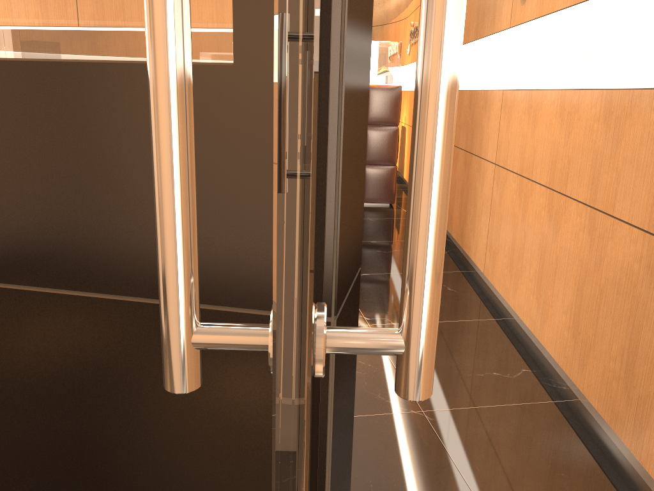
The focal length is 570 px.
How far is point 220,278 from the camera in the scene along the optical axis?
4.07 ft

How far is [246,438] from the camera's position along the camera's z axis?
133 centimetres

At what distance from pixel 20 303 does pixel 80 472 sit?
47 centimetres

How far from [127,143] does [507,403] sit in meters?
2.19

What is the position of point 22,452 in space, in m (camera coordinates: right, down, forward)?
(-0.79, 0.54, 1.48)

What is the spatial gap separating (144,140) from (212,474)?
807mm

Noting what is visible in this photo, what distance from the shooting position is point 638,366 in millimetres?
2134

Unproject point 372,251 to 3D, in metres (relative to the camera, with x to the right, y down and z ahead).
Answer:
(0.42, 0.06, 5.19)

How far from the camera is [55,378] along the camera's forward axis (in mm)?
1396

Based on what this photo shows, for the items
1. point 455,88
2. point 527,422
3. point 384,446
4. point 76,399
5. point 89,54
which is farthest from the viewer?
point 527,422

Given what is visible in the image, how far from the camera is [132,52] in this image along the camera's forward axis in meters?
1.15

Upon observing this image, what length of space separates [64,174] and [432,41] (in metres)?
1.14

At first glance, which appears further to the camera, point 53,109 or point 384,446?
point 384,446

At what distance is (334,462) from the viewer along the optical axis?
53.9 inches

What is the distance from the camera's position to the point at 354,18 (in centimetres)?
114

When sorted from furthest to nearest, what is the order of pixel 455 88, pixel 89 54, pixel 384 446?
pixel 384 446
pixel 89 54
pixel 455 88

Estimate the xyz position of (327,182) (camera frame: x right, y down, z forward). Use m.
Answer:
(0.00, -0.13, 1.14)

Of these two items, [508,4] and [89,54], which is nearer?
[89,54]

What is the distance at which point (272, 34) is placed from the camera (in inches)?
42.8

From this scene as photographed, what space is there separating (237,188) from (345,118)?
0.86 ft

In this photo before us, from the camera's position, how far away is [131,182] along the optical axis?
4.01 ft

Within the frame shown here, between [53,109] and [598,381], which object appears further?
[598,381]

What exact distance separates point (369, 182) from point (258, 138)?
6.10 m
